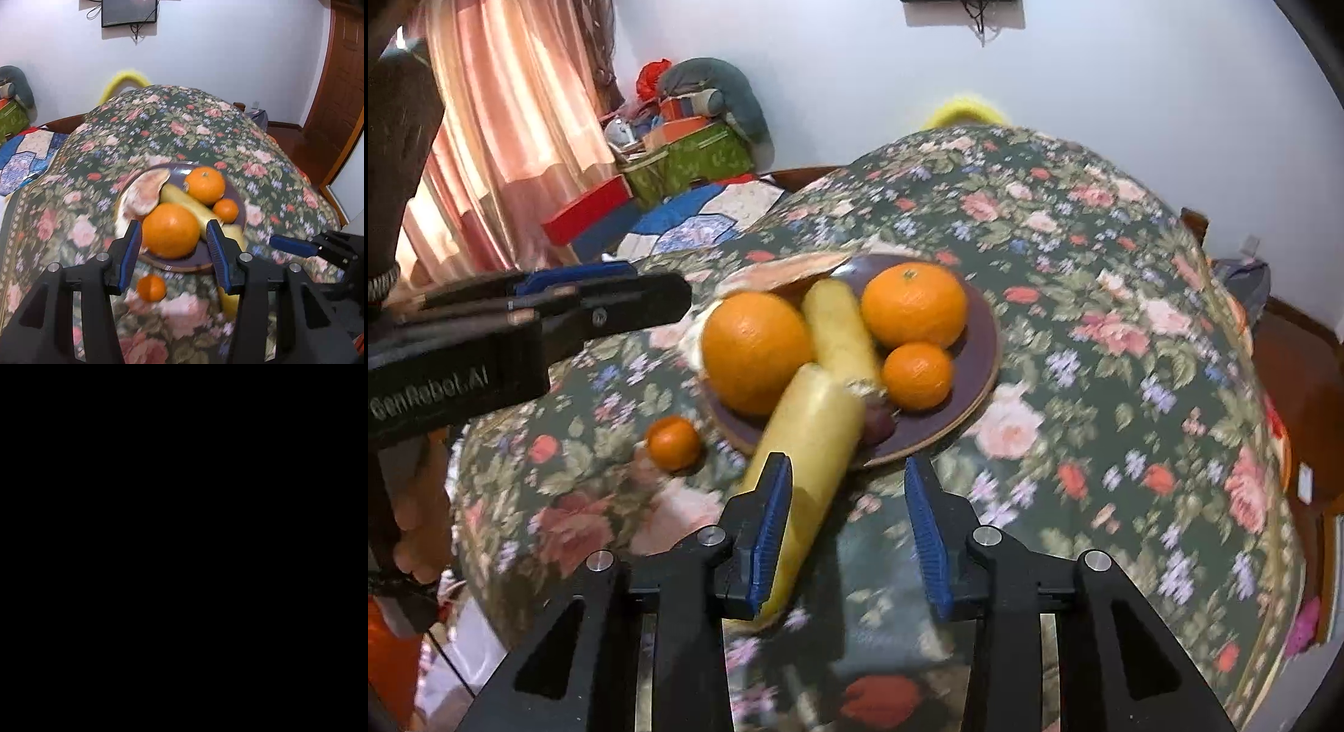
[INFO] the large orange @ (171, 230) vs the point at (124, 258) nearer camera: The point at (124, 258).
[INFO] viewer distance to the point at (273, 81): 139.2 cm.
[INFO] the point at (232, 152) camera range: 39.3 cm.
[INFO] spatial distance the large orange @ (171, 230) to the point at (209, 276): 8.8 cm.
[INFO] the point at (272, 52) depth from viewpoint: 113.1 cm.
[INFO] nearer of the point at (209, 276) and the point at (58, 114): The point at (209, 276).
